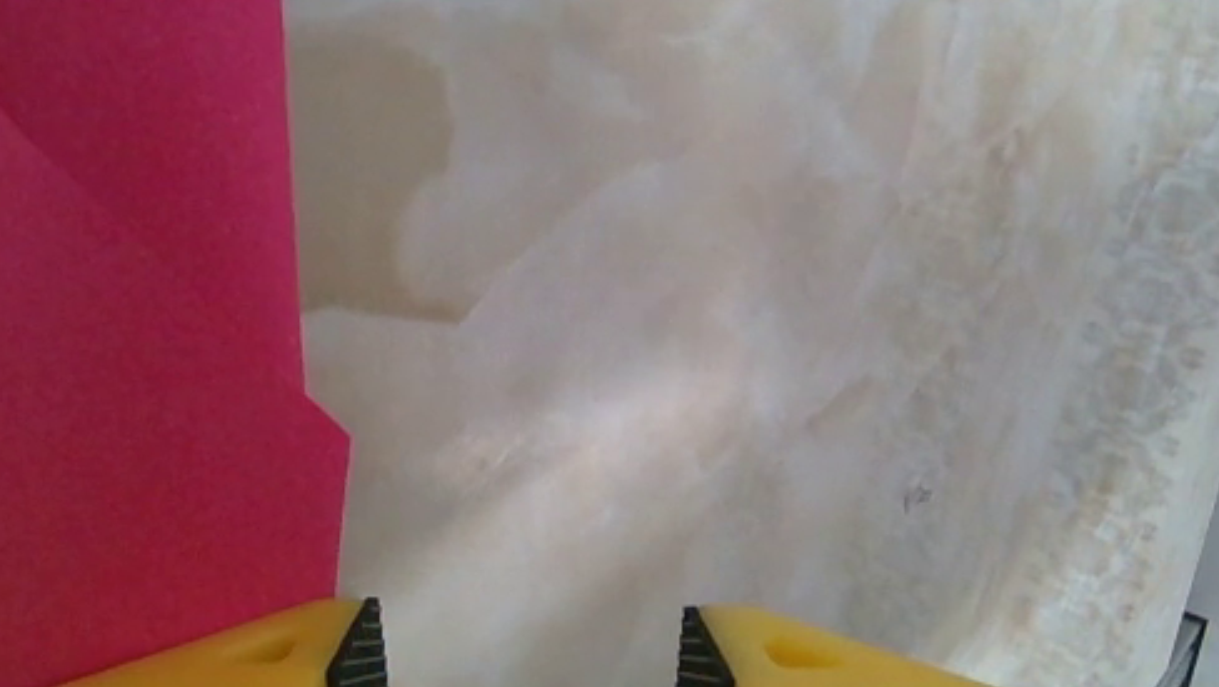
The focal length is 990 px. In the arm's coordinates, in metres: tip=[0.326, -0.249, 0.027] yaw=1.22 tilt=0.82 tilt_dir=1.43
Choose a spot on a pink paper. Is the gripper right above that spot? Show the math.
Pink paper: pixel (36, 450)
Going straight down, the gripper lands at: (434, 590)
Error right in the image ≈ -0.038 m
Error up in the image ≈ 0.031 m
Image right, in the arm's axes = (cos(yaw), sin(yaw)) = (cos(1.22), sin(1.22)) = (0.344, 0.939)
Image up, in the arm's axes = (-sin(yaw), cos(yaw)) = (-0.939, 0.344)
Move = error right × image right + error up × image up = -0.038 × (0.344, 0.939) + 0.031 × (-0.939, 0.344) = (-0.042, -0.025) m
New position = tip + move = (0.326, -0.249) + (-0.042, -0.025) = (0.284, -0.274) m
Length of the move = √((-0.042)² + (-0.025)²) = 0.049 m
Lined up (within 0.02 m)? 0.049 ≥ 0.02, so no
